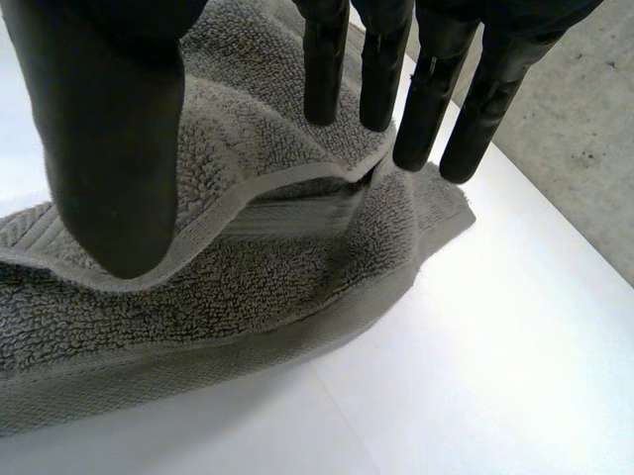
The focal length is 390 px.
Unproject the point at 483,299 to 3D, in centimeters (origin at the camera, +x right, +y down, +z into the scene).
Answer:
(12.9, 4.9, 29.5)

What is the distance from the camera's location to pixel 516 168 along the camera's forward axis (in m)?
0.59

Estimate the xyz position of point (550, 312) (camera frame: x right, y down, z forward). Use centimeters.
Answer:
(20.8, 6.9, 34.0)

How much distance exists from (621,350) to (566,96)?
0.35 metres

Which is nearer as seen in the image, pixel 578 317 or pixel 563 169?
pixel 578 317

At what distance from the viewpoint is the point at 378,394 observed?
0.616 feet

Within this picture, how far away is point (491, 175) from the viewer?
0.50m

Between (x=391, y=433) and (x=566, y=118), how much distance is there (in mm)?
550

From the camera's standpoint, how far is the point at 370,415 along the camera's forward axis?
0.585ft

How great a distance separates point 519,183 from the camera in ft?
1.80

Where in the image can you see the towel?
(258, 247)

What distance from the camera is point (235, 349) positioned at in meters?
0.16

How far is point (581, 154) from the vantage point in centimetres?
54.3

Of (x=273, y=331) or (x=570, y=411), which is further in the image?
(x=570, y=411)

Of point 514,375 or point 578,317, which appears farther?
point 578,317

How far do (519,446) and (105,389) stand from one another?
0.21 meters

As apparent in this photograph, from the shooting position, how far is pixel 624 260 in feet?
1.75

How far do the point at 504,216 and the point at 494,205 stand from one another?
1.6cm
